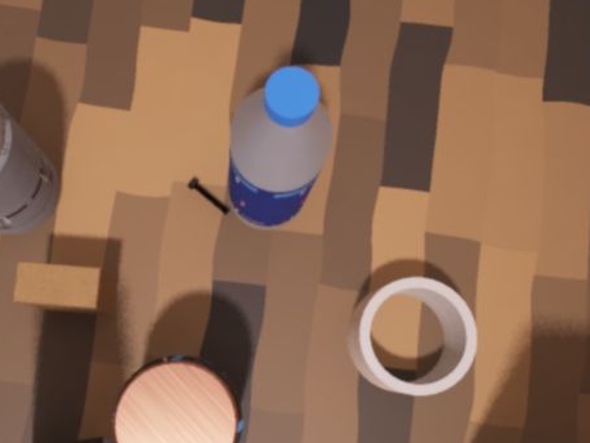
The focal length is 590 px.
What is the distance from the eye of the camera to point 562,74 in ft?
1.941

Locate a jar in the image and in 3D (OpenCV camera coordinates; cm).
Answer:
(178, 421), at (-7.3, 12.6, 35.9)

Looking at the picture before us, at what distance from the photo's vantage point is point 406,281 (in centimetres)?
48.0

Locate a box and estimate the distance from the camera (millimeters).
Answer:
(65, 287), 421 millimeters

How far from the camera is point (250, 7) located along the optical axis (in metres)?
0.572

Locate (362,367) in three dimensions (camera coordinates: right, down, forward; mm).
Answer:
(55, 120, 485)

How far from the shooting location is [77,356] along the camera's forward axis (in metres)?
0.481

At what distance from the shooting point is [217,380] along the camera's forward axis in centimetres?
36.7

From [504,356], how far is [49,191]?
41.0 cm

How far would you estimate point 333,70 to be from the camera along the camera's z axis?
567mm

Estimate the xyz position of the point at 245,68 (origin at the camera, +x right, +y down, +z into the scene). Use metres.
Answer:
(-0.046, -0.137, 0.558)

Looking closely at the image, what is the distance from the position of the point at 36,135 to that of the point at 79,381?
22.2 cm

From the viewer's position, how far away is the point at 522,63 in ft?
1.934

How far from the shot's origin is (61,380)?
0.474 metres

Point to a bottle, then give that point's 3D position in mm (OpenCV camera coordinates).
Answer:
[277, 148], at (-11, -43, 369)
